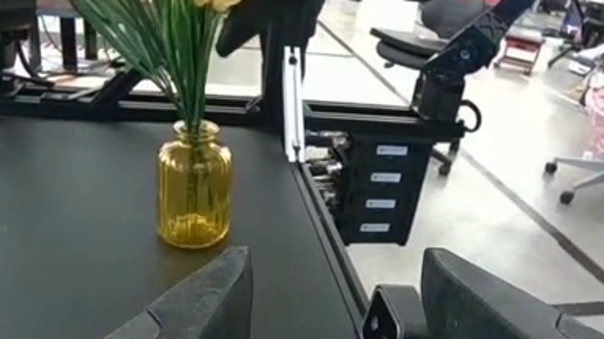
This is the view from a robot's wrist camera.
(1) need width of the yellow vase
Give it in mm.
Solution: 58 millimetres.
(2) The yellow vase — real length? Give it in mm.
Solution: 93 millimetres.
